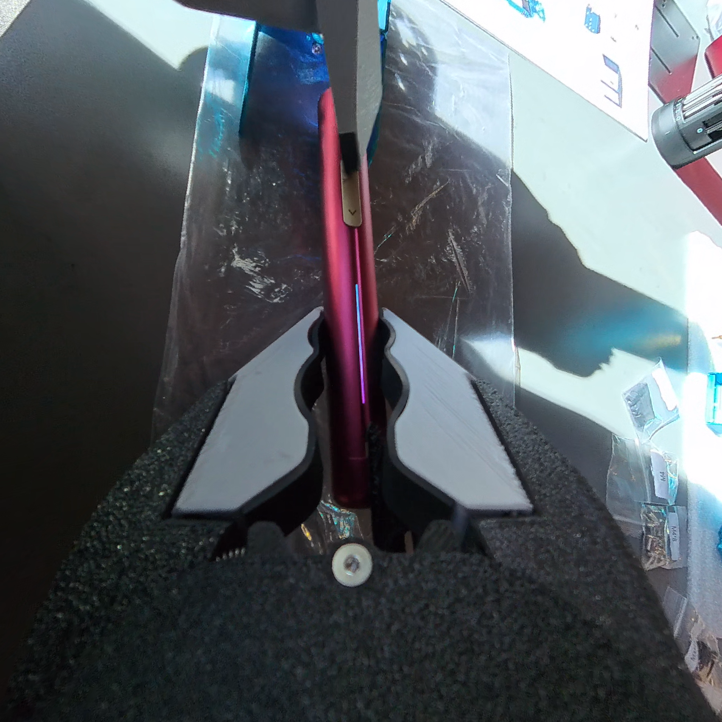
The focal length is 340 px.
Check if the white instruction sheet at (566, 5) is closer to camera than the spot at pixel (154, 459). nope
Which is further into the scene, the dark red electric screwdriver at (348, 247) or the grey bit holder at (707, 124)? The grey bit holder, by depth.
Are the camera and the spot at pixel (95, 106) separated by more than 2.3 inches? yep
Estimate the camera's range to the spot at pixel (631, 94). Roughly 27.9 centimeters from the viewpoint.
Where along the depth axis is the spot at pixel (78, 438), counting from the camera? It's roughly 11.5 centimeters from the lens.
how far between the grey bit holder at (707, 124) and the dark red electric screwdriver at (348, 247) It's about 34.7 centimeters.
